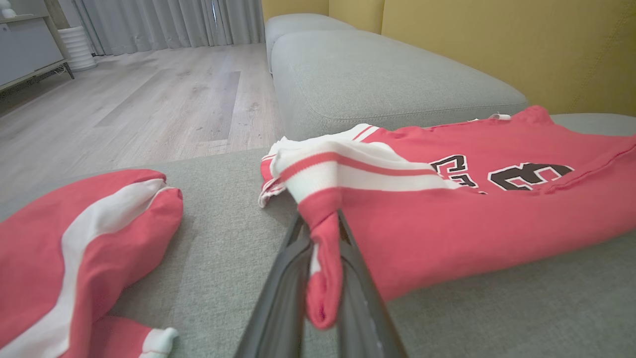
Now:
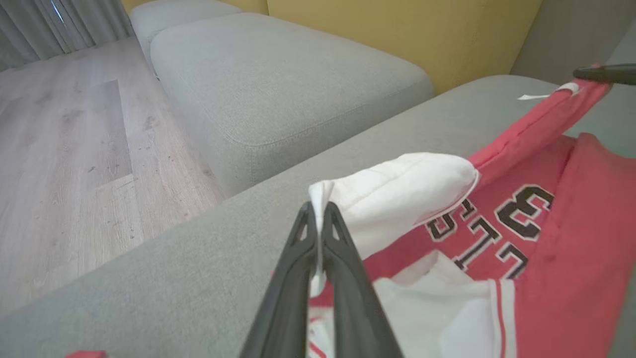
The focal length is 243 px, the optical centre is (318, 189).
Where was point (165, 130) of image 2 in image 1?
[263, 114]
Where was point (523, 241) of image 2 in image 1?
moved
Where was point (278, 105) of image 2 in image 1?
[362, 91]
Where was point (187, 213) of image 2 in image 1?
hidden
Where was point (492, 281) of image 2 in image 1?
moved
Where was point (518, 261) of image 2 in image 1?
moved
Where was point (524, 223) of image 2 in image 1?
moved
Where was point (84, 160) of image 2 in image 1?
[197, 121]
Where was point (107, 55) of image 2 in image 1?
[239, 53]
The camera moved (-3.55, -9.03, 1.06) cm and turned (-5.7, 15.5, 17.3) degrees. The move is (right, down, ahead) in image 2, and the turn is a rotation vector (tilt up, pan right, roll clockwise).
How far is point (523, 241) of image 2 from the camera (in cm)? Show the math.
Same point in image 1: it moved, so can't triangulate
Depth: about 20.6 cm
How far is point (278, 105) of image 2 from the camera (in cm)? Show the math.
Same point in image 1: (362, 91)
Lens distortion: small
Corrected for the turn = (362, 91) rotated by (5.7, -15.5, -17.3) degrees = (261, 62)
Disparity in y = 62 - 105 = -43 px
Pixels from centre = 62 - 189 = -127 px
Depth = (focal length * move down - pixels from centre * move ahead) / disparity = (243 * (-9.03) - (-127) * 1.06) / (-43) = (-2194.29 - (-134.62)) / (-43) = -2059.67 / (-43) = 47.9 cm
